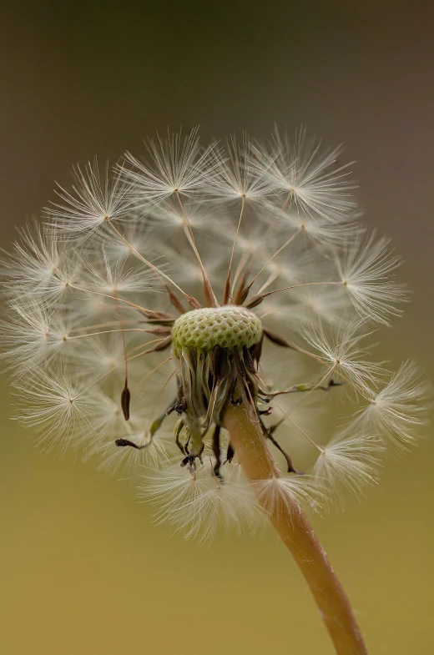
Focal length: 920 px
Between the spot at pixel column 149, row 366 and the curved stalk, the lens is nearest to the curved stalk.
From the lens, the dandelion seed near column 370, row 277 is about 10 centimeters away.
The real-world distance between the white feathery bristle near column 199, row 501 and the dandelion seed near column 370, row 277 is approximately 3 centimeters.
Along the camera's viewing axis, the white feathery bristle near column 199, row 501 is 9 centimeters out.
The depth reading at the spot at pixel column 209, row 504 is 9 centimeters.
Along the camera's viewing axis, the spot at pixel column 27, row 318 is 9 centimeters out.
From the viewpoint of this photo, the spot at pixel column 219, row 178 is 10 centimeters away.
